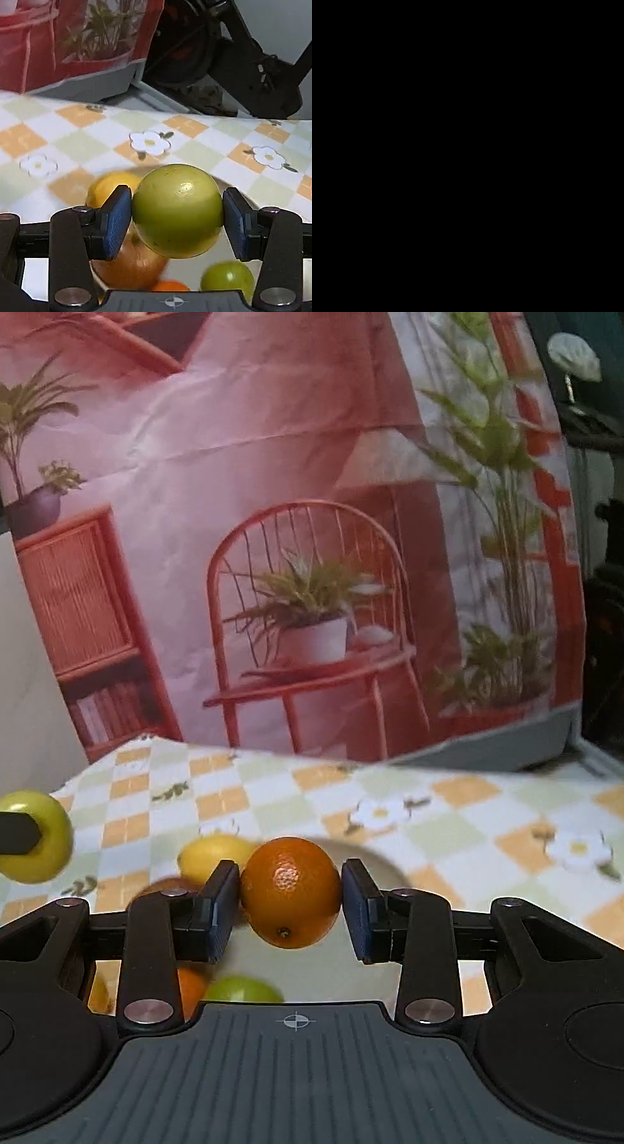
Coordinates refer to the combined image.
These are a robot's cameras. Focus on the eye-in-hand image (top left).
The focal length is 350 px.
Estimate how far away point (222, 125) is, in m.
0.560
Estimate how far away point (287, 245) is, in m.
0.082
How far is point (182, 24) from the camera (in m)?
1.410
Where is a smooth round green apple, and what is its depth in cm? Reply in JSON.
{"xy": [177, 208], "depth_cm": 13.6}
